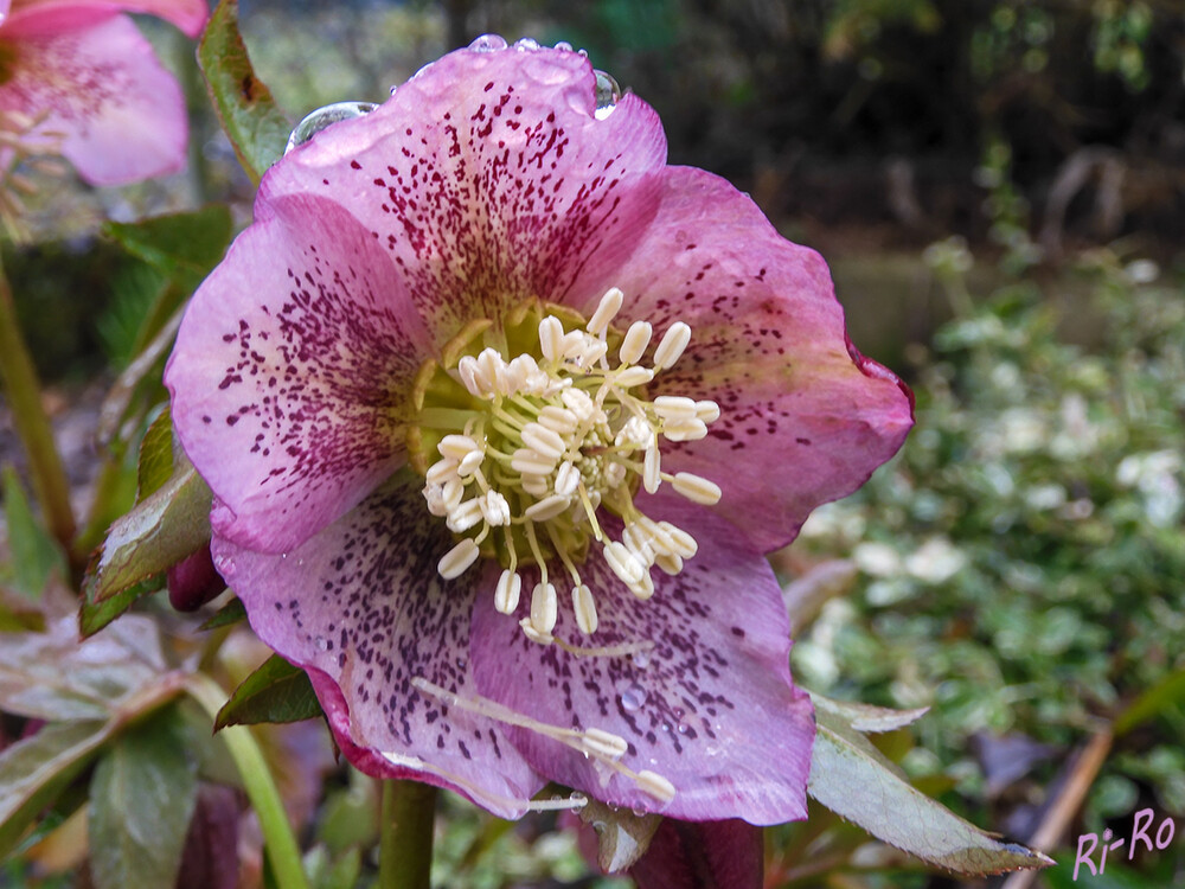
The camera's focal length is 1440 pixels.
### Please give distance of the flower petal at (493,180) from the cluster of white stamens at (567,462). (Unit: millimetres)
Straight line: 25 mm.

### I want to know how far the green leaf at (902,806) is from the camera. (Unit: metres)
About 0.12 m.

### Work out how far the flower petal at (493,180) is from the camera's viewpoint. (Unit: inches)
That's 5 in.

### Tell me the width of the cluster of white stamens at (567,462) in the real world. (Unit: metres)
About 0.03 m, judging by the image.

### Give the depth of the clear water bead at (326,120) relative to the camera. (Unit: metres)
About 0.12 m.

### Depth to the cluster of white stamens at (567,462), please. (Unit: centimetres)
Maybe 13 cm.

